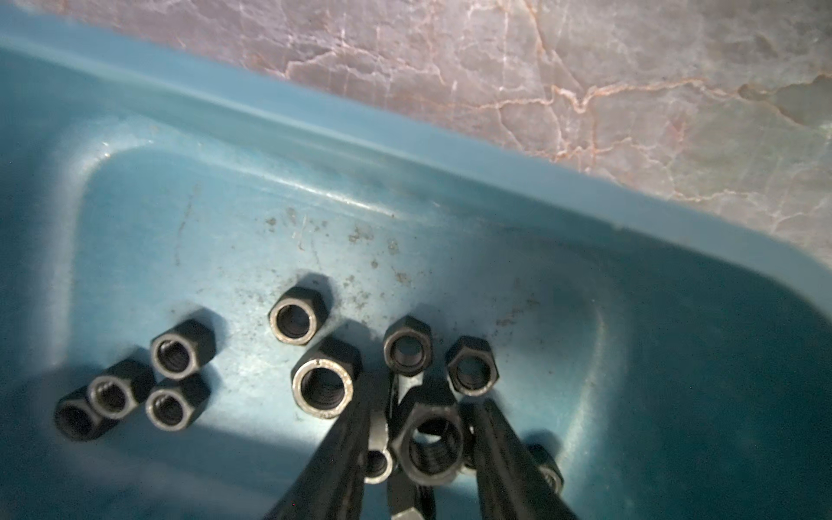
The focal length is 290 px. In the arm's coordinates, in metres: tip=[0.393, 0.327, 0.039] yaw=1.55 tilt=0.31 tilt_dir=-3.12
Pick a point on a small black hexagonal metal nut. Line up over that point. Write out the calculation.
Small black hexagonal metal nut: pixel (408, 343)
Where the gripper would land: (419, 389)
Offset right in the picture ≈ -0.004 m
Offset up in the picture ≈ 0.016 m
Picture right, in the arm's axes = (cos(yaw), sin(yaw)) = (cos(1.55), sin(1.55)) = (0.021, 1.000)
Picture up, in the arm's axes = (-sin(yaw), cos(yaw)) = (-1.000, 0.021)
Move = offset right * picture right + offset up * picture up = -0.004 * (0.021, 1.000) + 0.016 * (-1.000, 0.021) = (-0.016, -0.004) m
Goal = tip + move = (0.393, 0.327) + (-0.016, -0.004) = (0.377, 0.323) m
Distance to move = sqrt((-0.016)^2 + (-0.004)^2) = 0.016 m
Lined up already (within 0.02 m)? 0.016 < 0.02, so yes
